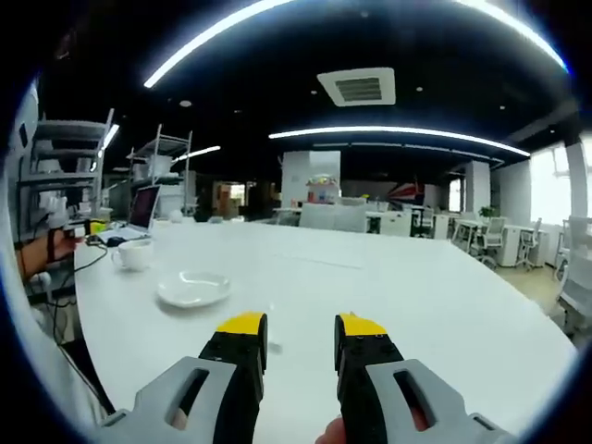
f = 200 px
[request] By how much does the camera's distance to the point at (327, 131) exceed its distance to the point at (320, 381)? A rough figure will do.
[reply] Close to 147 inches.
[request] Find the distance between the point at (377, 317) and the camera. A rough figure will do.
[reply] I'd estimate 10 inches.
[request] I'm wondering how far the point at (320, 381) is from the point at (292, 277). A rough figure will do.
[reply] Just about 12 inches.
